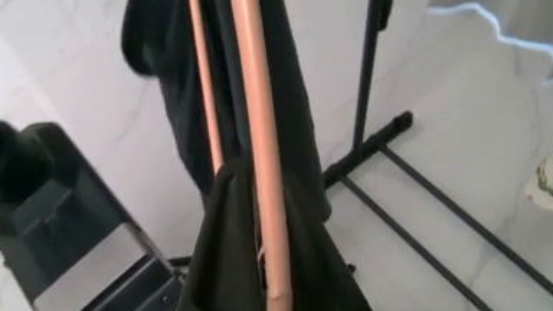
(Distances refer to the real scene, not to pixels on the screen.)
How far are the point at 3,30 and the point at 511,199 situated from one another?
1812 millimetres

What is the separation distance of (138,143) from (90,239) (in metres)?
0.889

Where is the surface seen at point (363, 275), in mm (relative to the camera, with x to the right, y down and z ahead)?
(206, 289, 1128)

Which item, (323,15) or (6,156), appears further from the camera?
(323,15)

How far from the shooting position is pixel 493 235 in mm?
1150

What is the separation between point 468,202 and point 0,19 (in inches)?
70.37

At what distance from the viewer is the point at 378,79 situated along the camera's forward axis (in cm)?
145.0

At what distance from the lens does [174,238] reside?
1199 millimetres

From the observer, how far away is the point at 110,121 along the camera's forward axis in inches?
55.83

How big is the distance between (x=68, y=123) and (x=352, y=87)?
895 millimetres

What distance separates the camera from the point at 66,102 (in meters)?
1.476

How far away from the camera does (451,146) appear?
130.8 cm

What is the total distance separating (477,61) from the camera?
1.455 meters

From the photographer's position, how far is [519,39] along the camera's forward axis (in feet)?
4.822

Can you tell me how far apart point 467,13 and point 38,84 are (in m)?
1.426

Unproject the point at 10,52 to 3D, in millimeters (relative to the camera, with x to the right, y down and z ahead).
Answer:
(-992, -389, 1638)

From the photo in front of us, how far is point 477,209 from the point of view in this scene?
1.205 meters

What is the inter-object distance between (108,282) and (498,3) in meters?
1.426

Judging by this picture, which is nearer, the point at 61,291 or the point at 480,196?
the point at 61,291

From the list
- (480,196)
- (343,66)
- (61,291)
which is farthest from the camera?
(343,66)

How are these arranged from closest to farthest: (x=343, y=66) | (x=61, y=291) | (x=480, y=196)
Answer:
1. (x=61, y=291)
2. (x=480, y=196)
3. (x=343, y=66)

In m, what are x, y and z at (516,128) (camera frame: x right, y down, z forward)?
(0.630, -0.067, 1.320)
